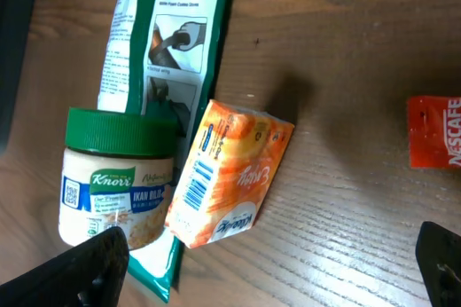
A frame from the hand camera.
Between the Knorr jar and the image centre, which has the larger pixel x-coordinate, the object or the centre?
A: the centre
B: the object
A
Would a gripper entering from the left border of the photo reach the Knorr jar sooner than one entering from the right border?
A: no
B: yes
B
